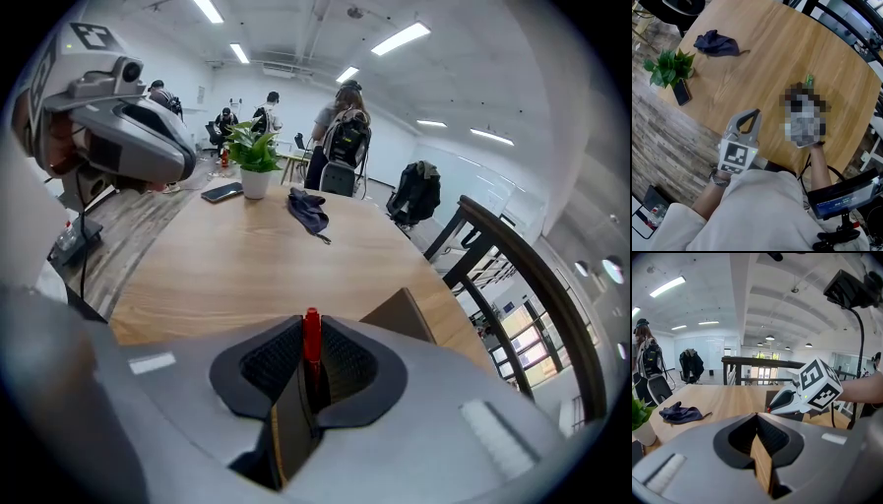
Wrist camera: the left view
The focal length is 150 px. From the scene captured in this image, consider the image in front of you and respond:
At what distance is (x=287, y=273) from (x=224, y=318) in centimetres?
13.1

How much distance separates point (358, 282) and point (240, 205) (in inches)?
15.12

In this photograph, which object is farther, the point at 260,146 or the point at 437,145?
the point at 437,145

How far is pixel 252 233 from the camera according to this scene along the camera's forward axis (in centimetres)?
33.1

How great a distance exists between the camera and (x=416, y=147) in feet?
13.79

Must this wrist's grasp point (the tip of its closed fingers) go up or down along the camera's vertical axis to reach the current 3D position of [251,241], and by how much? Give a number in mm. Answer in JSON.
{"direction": "up", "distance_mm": 64}

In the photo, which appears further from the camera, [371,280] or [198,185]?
[198,185]

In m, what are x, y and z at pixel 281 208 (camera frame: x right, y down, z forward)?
(-0.093, -0.116, 0.449)

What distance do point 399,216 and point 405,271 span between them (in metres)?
1.80

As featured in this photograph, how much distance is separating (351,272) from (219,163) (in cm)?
476.5

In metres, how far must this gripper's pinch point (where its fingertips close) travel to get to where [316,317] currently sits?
0.01

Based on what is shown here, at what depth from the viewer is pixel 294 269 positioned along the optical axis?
282 millimetres

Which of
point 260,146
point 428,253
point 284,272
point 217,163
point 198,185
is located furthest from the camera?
point 217,163

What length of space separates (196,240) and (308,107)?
5.49 m

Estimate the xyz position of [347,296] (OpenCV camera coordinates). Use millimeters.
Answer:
(64, 92, 262)

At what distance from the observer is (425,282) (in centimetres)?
34.9

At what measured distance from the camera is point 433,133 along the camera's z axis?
11.507 ft

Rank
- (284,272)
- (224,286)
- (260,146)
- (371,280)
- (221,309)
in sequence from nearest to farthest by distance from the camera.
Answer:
(221,309) → (224,286) → (284,272) → (371,280) → (260,146)

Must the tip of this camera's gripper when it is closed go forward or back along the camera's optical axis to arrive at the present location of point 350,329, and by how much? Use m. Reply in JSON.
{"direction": "back", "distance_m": 0.022}

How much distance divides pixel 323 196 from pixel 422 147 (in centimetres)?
611.6

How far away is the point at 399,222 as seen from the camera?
73.76 inches

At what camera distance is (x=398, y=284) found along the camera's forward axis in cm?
32.0

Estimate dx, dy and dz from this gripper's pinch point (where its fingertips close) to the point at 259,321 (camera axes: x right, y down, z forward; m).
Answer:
(-0.067, 0.053, 0.085)

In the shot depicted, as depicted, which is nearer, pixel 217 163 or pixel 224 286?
pixel 224 286

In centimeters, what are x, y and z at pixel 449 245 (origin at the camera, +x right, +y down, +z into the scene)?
(57.6, -0.4, 49.6)

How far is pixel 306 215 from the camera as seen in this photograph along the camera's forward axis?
436 mm

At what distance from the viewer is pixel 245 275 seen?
9.61 inches
